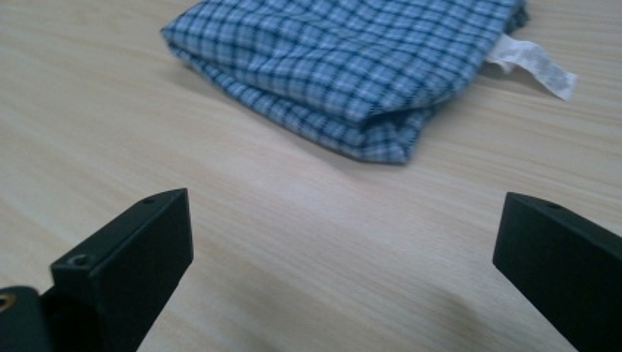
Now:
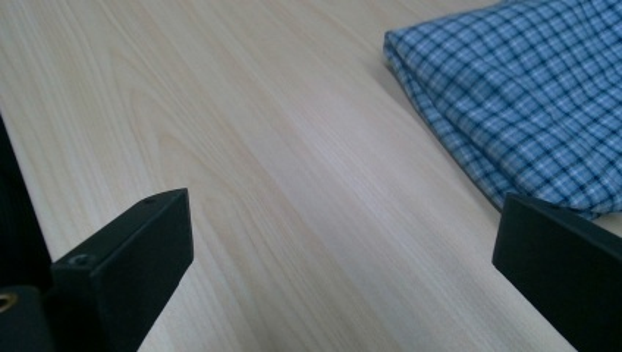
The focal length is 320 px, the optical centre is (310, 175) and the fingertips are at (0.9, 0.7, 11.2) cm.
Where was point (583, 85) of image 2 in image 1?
[366, 1]
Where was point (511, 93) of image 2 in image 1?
[291, 30]
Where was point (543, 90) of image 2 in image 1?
[330, 19]
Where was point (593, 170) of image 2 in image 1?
[393, 66]
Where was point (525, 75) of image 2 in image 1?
[307, 12]
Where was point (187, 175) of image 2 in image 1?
out of view
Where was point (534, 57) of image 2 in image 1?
out of view
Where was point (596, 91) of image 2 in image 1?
[381, 3]
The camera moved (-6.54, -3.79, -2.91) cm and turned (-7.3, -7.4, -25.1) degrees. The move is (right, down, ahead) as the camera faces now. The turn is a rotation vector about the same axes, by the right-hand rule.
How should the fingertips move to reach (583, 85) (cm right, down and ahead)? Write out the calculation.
In image 1: (366, 1)
Lens distortion: small
With the camera's turn undone = (366, 1) rotated by (7.3, 7.4, 25.1) degrees = (503, -9)
Disparity in y = -9 - 85 = -94 px
Pixels from centre = -9 - 175 = -184 px
Depth = (focal length * move down - pixels from centre * move ahead) / disparity = (320 * (-3.79) - (-184) * (-2.91)) / (-94) = (-1212.8 - 535.44) / (-94) = -1748.24 / (-94) = 18.6 cm
Right of the camera ≈ 16.0 cm
Down from the camera ≈ -5.3 cm
From the fingertips = (right, down, depth) - fingertips = (16.0, -5.3, 18.6) - (0.9, 0.7, 11.2) = (15.1, -6.0, 7.4) cm
Between the fingers? no
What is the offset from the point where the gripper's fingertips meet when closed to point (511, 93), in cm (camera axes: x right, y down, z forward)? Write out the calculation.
In image 1: (291, 30)
Lens distortion: small
With the camera's turn undone = (291, 30) rotated by (7.3, 7.4, 25.1) degrees = (409, -8)
Disparity in x = 409 - 511 = -102 px
Pixels from centre = 409 - 310 = 99 px
Depth = (focal length * move right - pixels from centre * move ahead) / disparity = (320 * (-6.54) - 99 * (-2.91)) / (-102) = (-2092.8 - (-288.09)) / (-102) = -1804.71 / (-102) = 17.7 cm
Right of the camera ≈ 11.3 cm
Down from the camera ≈ -4.6 cm
From the fingertips = (right, down, depth) - fingertips = (11.3, -4.6, 17.7) - (0.9, 0.7, 11.2) = (10.4, -5.3, 6.5) cm
Between the fingers? no
